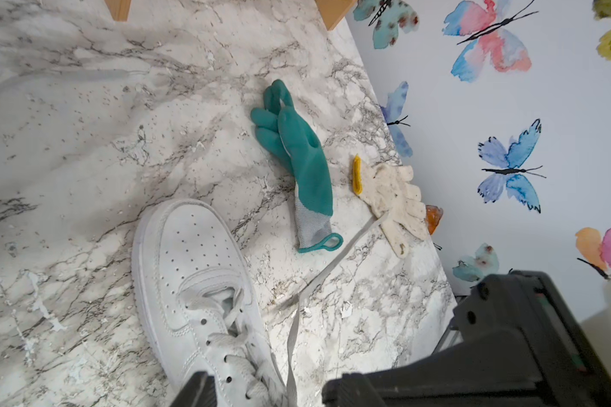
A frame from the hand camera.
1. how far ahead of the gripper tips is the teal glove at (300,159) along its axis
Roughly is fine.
Approximately 11 in.
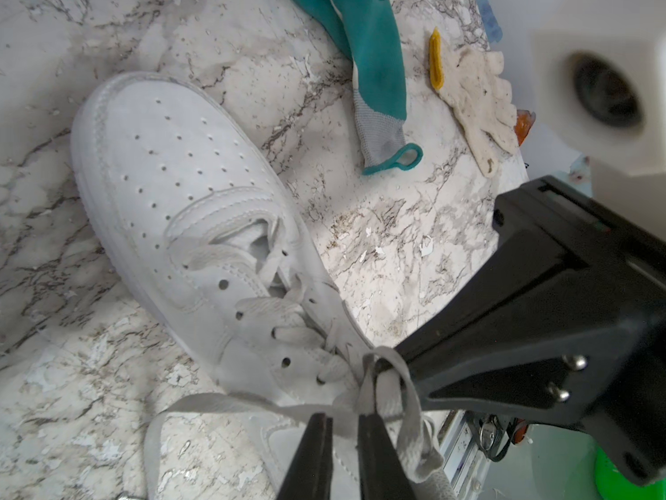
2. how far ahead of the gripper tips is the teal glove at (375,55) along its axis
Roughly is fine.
Approximately 9 in.
